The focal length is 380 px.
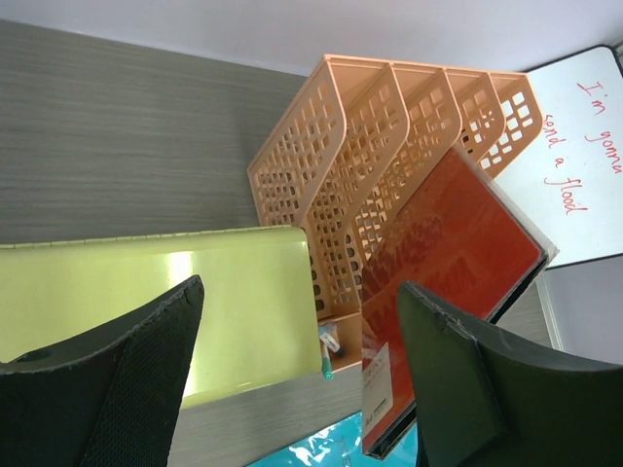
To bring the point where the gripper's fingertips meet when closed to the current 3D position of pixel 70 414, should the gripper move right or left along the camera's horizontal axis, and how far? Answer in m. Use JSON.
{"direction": "left", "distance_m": 0.036}

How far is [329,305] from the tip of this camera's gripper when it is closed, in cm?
45.3

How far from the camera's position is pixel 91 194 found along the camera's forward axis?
1.640ft

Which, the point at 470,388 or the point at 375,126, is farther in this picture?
the point at 375,126

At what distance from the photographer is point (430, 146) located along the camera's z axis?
477mm

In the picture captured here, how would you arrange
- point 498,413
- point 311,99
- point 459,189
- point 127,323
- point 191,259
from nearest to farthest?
point 498,413, point 127,323, point 191,259, point 459,189, point 311,99

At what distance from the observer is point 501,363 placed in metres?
0.072

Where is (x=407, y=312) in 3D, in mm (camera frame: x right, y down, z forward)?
(33, 27, 133)

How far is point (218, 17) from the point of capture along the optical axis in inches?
21.96

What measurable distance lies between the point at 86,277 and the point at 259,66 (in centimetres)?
50.3

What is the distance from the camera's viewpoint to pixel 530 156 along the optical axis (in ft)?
2.552

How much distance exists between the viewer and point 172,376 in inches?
4.40

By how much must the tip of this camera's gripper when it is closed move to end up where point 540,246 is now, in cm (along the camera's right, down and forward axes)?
(14.6, -1.1, 8.8)

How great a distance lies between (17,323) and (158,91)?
0.414m

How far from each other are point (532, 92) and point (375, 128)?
0.247 meters

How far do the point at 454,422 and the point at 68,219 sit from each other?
522 millimetres

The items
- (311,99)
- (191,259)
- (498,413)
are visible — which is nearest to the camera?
(498,413)

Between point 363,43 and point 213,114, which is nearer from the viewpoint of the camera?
point 213,114

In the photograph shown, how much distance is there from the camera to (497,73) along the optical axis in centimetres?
48.9

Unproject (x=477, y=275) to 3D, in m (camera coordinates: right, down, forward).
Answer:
(0.123, 0.030, 0.284)

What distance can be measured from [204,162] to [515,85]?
46.0cm

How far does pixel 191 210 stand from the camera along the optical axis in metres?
0.551

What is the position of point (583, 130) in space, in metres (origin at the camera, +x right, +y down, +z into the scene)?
(0.535, -0.207, 0.746)

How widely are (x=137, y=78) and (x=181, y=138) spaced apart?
0.111 m

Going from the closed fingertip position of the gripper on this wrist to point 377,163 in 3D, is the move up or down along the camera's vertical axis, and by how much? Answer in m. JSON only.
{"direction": "up", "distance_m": 0.102}

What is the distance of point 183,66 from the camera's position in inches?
23.90
